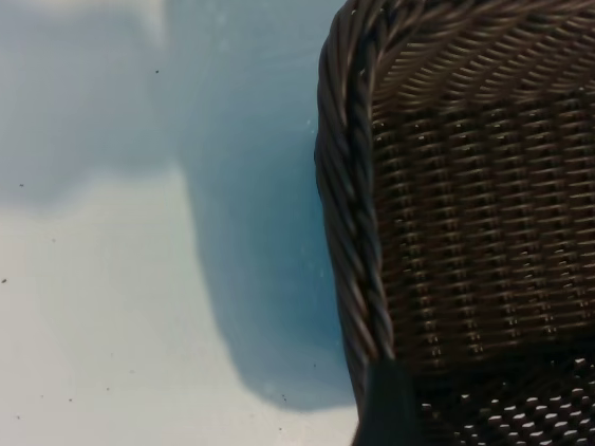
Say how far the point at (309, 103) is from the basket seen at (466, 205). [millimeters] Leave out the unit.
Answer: 56
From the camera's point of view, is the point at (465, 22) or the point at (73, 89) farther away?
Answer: point at (73, 89)
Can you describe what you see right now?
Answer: A dark brown woven basket with a braided rim sits on a white, lightly speckled surface, casting a bluish shadow to its left, with a blurry dark shape at the bottom edge.
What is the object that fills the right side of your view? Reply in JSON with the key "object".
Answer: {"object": "dark brown woven basket"}
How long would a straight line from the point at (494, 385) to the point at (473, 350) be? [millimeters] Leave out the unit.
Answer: 11
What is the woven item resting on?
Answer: A white speckled surface
